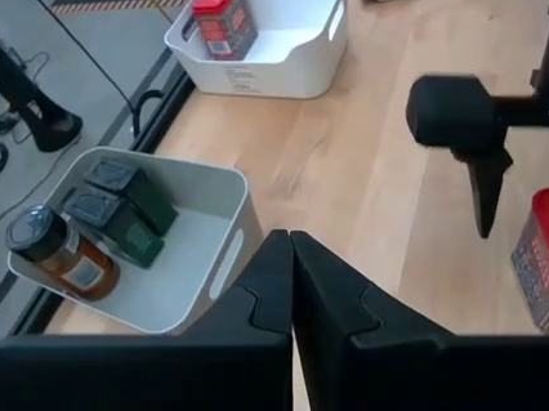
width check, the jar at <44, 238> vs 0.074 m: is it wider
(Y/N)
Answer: N.
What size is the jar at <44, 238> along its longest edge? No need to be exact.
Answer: Around 0.11 m.
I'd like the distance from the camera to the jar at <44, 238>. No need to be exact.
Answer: Around 0.33 m.
